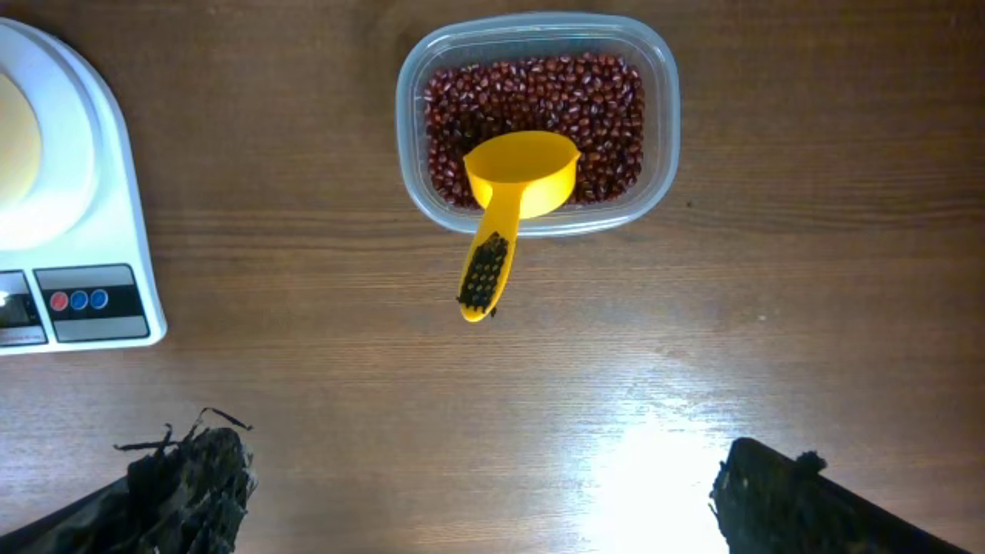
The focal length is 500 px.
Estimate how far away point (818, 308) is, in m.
0.377
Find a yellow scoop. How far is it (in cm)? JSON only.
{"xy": [520, 163], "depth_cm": 28.2}
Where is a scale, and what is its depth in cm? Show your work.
Position in the image: (80, 302)
Opposite edges: (83, 59), (83, 348)
Size in the image = 348 - 59 = 289 px
Real size ~ 19.9 cm
Depth = focal length * real size / size in the image = 500 * 19.9 / 289 = 34.4 cm
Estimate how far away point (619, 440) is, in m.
0.393
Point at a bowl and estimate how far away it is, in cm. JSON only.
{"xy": [545, 33], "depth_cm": 27.8}
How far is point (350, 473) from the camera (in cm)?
39.4
